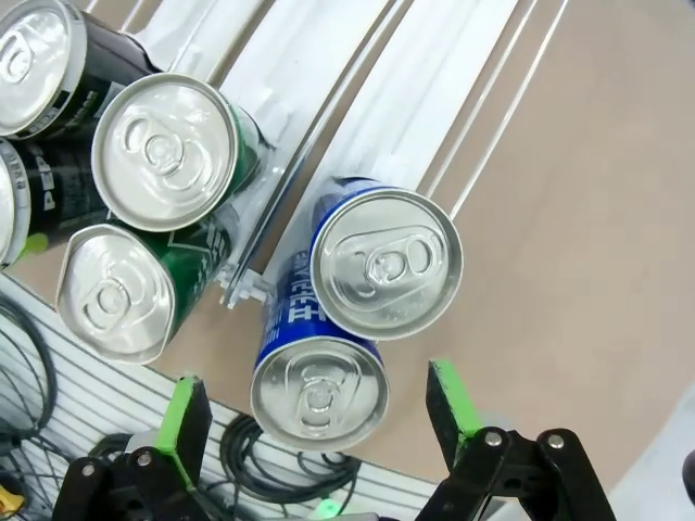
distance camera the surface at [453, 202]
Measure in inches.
10.6 inches, roughly.
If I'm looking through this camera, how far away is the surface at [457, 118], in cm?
Maybe 25.4 centimeters.
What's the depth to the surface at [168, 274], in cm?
11.9 centimeters.
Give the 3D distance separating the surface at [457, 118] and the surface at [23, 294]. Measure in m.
Straight line: 0.538 meters.
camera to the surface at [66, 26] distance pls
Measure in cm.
Looks like 8.9 centimeters.
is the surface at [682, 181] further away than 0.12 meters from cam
yes
